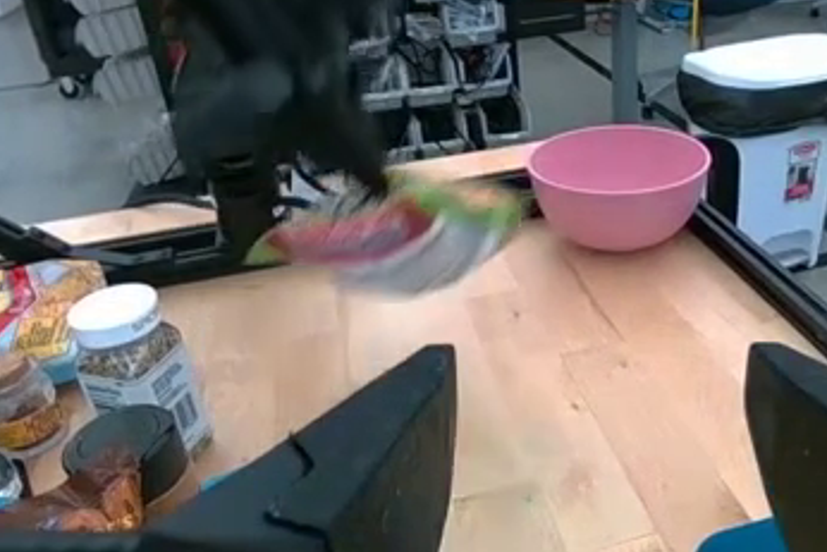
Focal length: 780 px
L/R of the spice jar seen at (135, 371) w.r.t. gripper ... left
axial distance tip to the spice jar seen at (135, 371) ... 0.261 m
